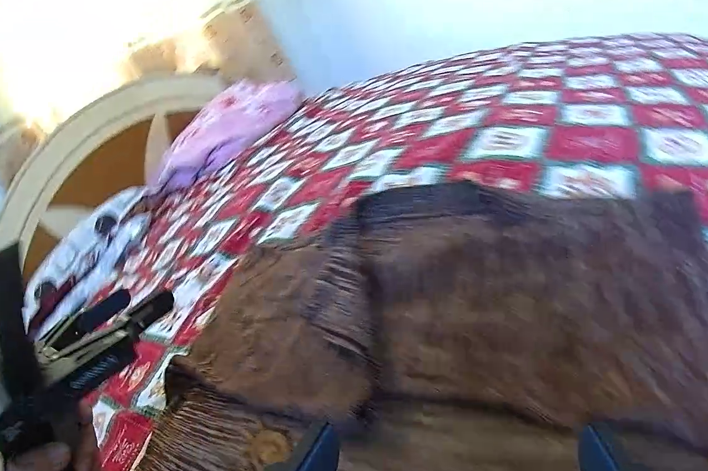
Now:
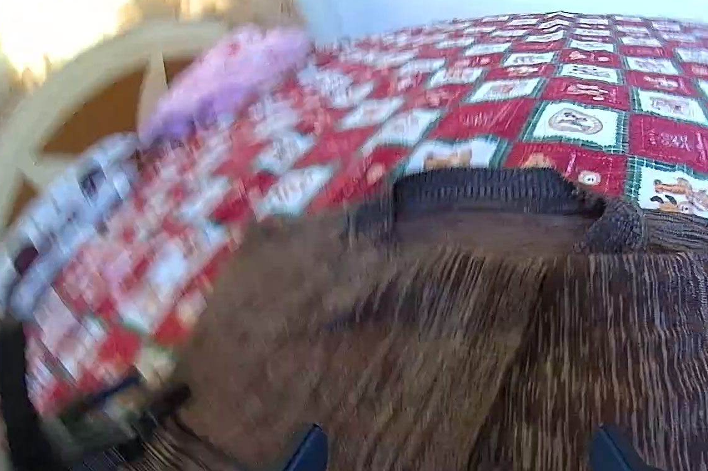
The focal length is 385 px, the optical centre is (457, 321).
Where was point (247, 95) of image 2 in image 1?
[245, 147]
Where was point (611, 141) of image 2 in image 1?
[531, 152]
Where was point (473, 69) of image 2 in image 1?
[435, 107]
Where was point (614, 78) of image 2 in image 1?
[551, 99]
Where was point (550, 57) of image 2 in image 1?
[501, 88]
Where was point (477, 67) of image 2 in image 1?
[438, 105]
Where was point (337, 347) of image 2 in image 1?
[310, 317]
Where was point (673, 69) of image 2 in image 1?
[610, 81]
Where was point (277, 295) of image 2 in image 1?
[271, 292]
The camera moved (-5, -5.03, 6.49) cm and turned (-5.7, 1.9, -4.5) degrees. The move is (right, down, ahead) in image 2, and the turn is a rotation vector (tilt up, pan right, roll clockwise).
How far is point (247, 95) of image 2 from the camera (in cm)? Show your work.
Same point in image 1: (245, 147)
Lens distortion: too large to triangulate
Depth ≈ 82.7 cm
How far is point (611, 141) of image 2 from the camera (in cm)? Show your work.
Same point in image 1: (531, 152)
Lens distortion: too large to triangulate
Depth ≈ 28.1 cm
